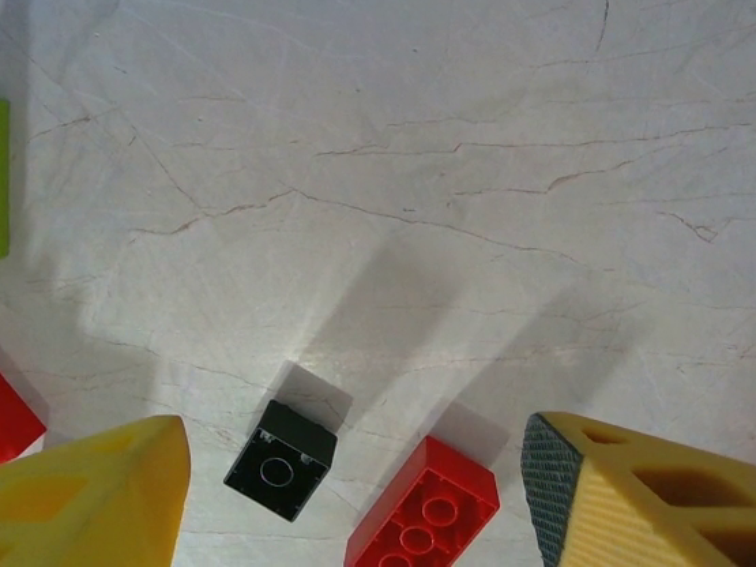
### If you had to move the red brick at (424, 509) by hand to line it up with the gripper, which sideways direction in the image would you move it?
left

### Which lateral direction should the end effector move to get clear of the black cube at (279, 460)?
right

